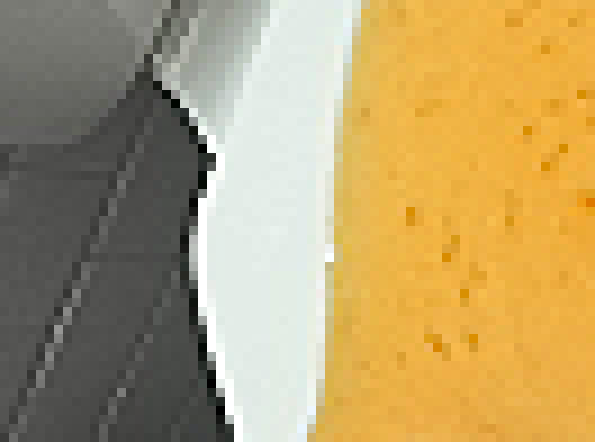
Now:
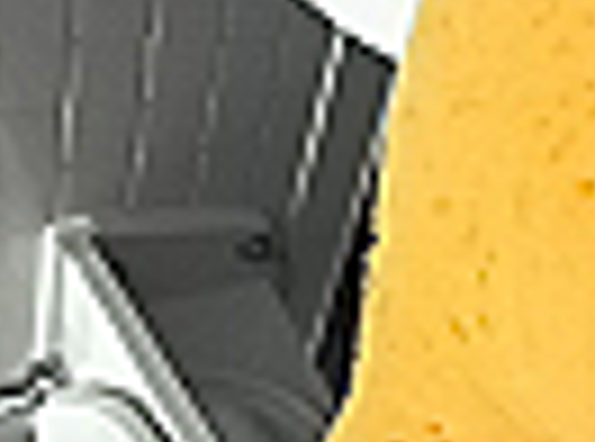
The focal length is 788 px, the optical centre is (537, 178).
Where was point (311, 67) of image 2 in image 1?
hidden
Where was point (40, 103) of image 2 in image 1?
out of view
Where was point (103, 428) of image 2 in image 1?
out of view
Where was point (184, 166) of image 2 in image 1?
out of view
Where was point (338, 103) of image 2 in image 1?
hidden
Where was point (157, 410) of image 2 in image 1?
out of view
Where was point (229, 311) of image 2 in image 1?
out of view
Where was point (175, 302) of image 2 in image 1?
out of view
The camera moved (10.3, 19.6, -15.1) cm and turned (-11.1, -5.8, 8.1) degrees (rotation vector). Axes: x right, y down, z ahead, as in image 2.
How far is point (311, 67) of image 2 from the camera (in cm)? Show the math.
Same point in image 1: hidden, so can't triangulate
Estimated depth: about 102.7 cm
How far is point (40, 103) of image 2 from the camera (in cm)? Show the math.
Same point in image 1: out of view, so can't triangulate
Estimated depth: about 82.6 cm
